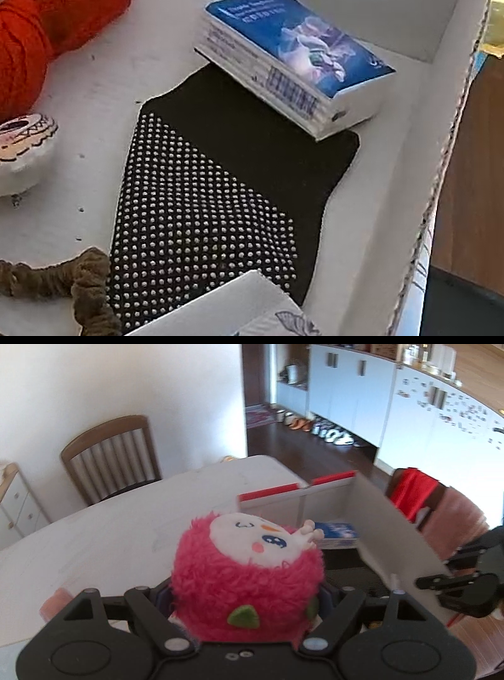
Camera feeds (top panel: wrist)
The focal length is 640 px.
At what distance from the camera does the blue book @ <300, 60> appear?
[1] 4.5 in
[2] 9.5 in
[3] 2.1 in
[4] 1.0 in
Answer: 2
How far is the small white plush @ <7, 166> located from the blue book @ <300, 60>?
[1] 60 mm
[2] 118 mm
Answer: 2
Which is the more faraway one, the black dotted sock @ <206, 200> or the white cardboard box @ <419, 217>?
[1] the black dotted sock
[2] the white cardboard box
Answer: 1
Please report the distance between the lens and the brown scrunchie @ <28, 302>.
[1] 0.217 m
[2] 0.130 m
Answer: 1
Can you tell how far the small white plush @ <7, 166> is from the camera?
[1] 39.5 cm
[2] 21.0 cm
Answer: 2
